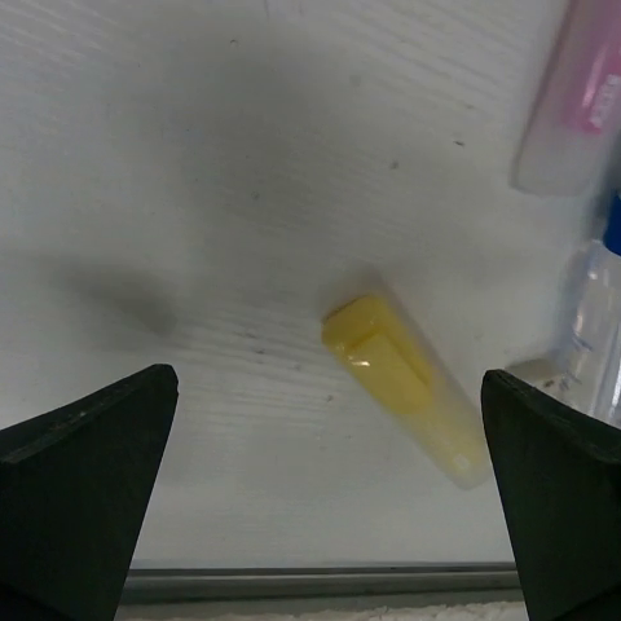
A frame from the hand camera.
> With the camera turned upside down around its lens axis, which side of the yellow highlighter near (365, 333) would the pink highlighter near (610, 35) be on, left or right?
Left
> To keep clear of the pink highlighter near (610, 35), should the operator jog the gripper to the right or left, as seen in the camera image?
Left
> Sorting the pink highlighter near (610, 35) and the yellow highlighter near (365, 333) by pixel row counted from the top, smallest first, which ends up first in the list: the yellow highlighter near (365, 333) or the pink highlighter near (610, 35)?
The pink highlighter
